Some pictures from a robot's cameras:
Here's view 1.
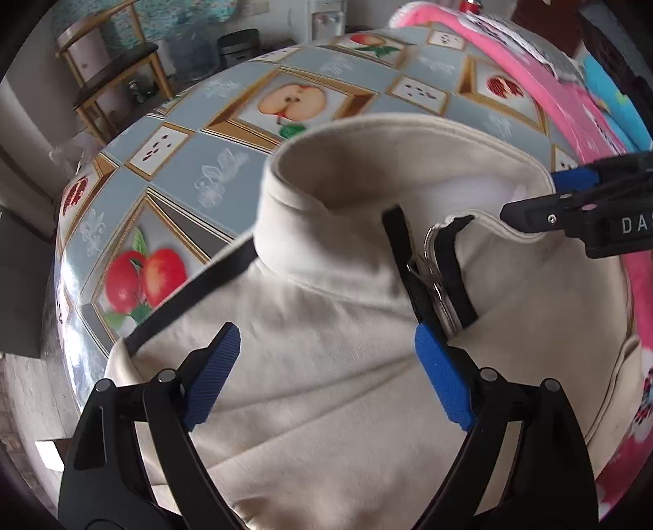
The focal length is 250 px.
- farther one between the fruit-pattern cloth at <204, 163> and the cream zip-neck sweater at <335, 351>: fruit-pattern cloth
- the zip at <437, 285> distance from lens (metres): 0.141
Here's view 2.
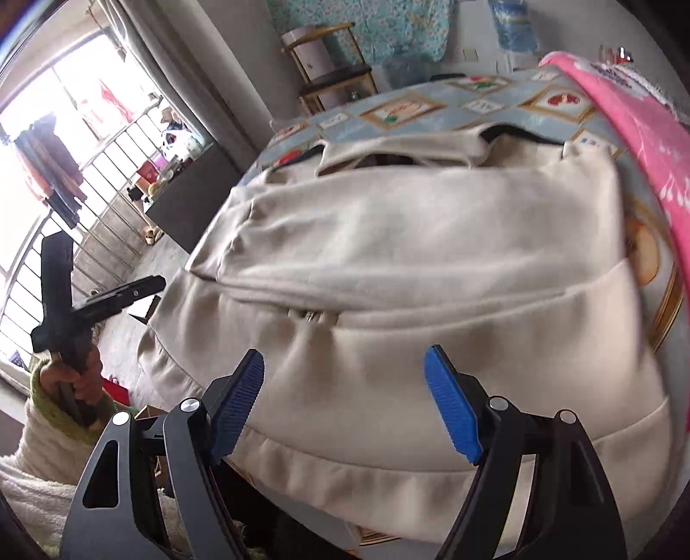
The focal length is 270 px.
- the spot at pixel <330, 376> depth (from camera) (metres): 0.167
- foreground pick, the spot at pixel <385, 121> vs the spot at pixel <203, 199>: spot at pixel <385, 121>
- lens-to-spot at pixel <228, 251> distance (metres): 0.285
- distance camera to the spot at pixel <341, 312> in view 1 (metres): 0.137
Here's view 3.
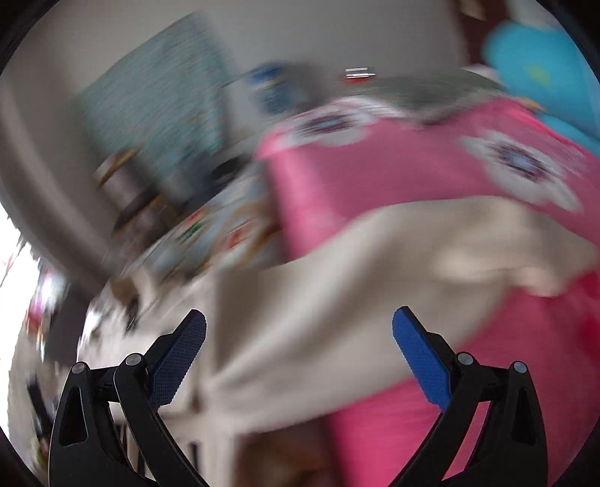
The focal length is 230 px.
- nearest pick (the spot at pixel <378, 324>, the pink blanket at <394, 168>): spot at pixel <378, 324>
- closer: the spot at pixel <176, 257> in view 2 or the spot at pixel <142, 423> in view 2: spot at pixel <142, 423> in view 2
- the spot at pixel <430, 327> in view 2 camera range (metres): 0.154
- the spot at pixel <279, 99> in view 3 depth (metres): 1.360
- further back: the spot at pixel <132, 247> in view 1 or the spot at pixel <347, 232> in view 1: spot at pixel <132, 247> in view 1
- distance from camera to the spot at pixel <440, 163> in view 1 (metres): 0.140
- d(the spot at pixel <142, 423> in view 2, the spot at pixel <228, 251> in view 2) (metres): 0.244
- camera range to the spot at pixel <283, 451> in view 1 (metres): 0.092
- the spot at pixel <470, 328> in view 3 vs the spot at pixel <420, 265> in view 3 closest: spot at pixel <470, 328> in view 3
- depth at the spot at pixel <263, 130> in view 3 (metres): 1.643
